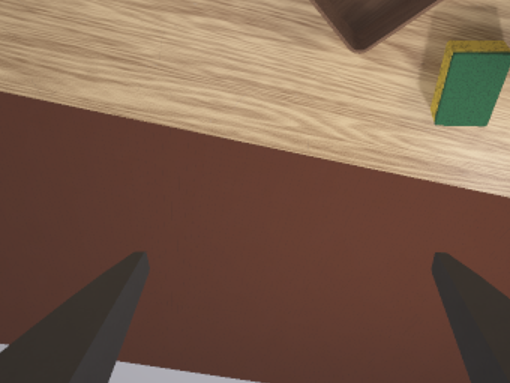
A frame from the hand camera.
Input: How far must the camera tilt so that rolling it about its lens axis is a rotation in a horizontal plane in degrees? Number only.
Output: 49
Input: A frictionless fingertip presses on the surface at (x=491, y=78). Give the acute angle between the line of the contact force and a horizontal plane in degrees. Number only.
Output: 90
